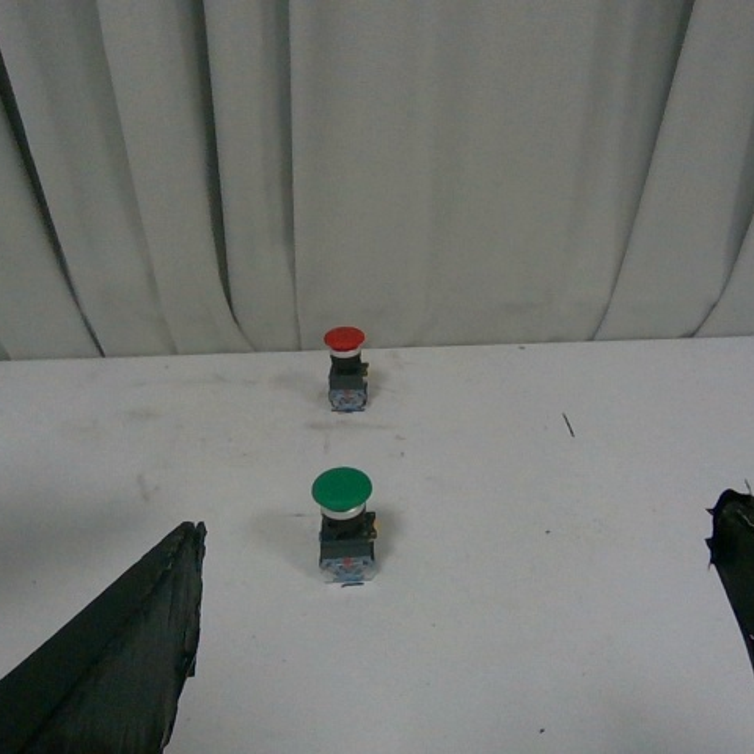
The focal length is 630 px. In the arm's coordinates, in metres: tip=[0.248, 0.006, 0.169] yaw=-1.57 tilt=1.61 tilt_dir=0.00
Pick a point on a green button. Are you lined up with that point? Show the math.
Green button: pixel (341, 487)
Going straight down, the gripper lands: below the picture
Error right in the picture ≈ -0.040 m
Error up in the picture ≈ 0.241 m
Picture right, in the arm's axes = (cos(yaw), sin(yaw)) = (cos(-1.57), sin(-1.57)) = (0.001, -1.000)
Picture up, in the arm's axes = (-sin(yaw), cos(yaw)) = (1.000, 0.001)
Move = error right * picture right + error up * picture up = -0.040 * (0.001, -1.000) + 0.241 * (1.000, 0.001) = (0.241, 0.040) m
Goal = tip + move = (0.248, 0.006) + (0.241, 0.040) = (0.489, 0.046) m
Length of the move = sqrt(0.241^2 + 0.040^2) = 0.244 m
Lined up (within 0.02 m)? 0.244 >= 0.02, so no
